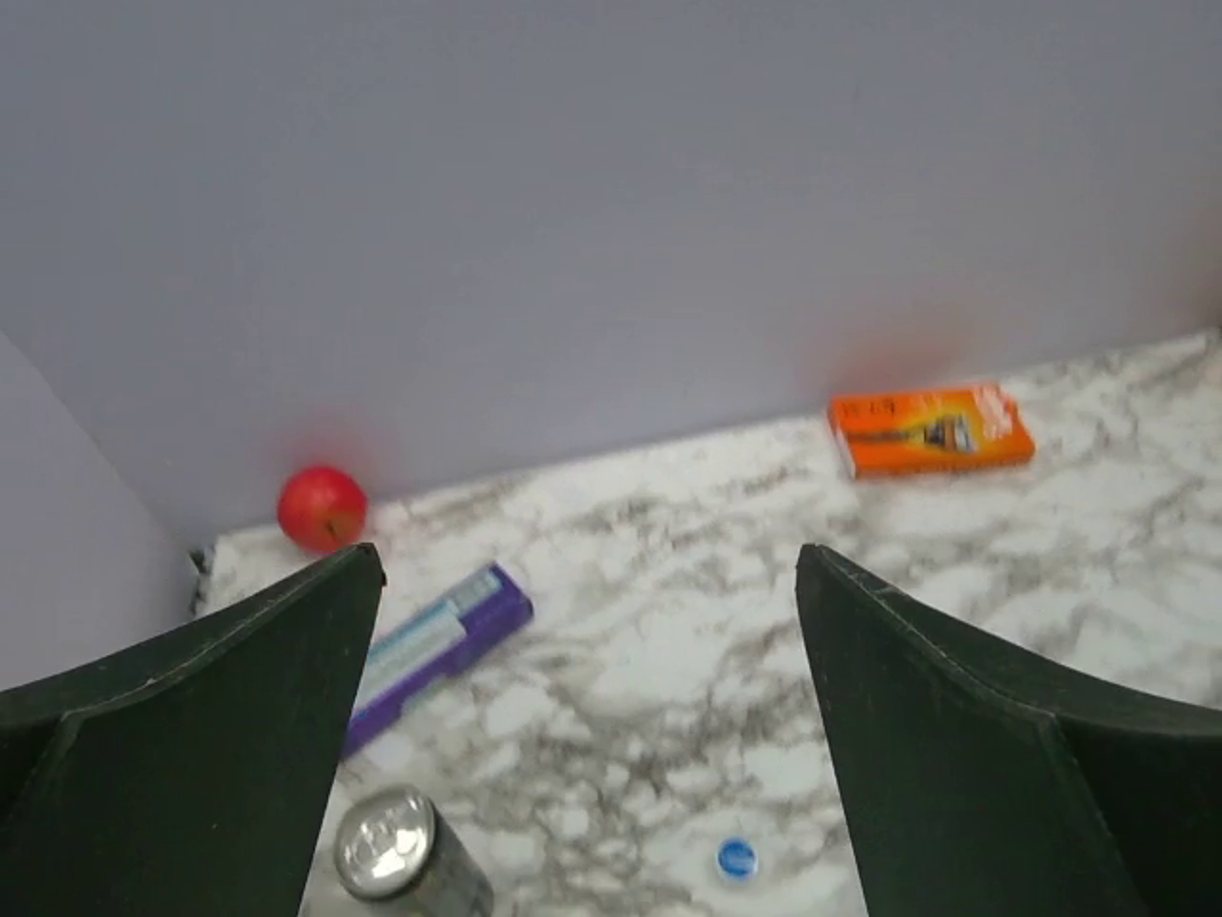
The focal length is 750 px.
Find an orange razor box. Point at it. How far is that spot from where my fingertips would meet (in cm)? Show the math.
Where the fingertips would meet: at (584, 562), depth ≈ 14.9 cm
Orange razor box: at (940, 428), depth ≈ 74.0 cm
Ahead = object depth - fingertip depth = 74.0 - 14.9 = 59.1 cm
Right of the fingertips ≈ 32.8 cm
Down from the fingertips ≈ -5.7 cm
Straight-line distance = √(ahead² + right² + down²) = √(59.1² + 32.8² + (-5.7)²) = 67.8 cm
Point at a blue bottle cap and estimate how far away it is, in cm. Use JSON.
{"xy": [736, 854], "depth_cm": 49.6}
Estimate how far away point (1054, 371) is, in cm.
81.9
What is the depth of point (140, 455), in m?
0.652
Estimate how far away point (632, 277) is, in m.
0.637
